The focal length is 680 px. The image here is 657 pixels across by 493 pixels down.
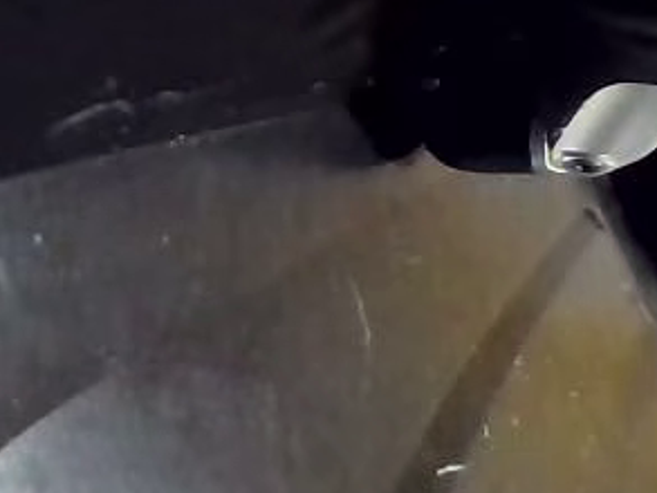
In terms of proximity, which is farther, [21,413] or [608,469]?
[608,469]

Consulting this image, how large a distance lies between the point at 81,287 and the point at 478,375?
0.060m

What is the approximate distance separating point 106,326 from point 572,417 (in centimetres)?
7.4

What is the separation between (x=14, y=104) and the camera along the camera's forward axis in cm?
8.3

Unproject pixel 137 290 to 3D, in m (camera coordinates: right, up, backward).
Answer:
(-0.027, -0.006, -0.094)

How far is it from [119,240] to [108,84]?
22mm

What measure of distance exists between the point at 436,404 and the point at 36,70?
0.072 meters

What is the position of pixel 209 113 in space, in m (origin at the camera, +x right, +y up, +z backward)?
(-0.018, 0.020, -0.102)

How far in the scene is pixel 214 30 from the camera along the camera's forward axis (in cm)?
9.3

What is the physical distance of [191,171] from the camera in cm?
10.2

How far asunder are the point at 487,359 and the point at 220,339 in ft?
0.141

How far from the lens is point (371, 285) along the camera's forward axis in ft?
0.341

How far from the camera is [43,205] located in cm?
8.7

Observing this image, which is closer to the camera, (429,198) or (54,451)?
(54,451)

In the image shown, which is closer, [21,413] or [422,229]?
[21,413]

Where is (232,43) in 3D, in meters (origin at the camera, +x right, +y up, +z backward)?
(-0.014, 0.029, -0.096)

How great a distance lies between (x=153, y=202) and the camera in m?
0.099

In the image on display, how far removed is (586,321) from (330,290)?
5.0 centimetres

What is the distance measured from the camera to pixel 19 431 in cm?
8.3

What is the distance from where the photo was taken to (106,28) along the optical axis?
89 mm

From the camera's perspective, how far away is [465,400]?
103 millimetres
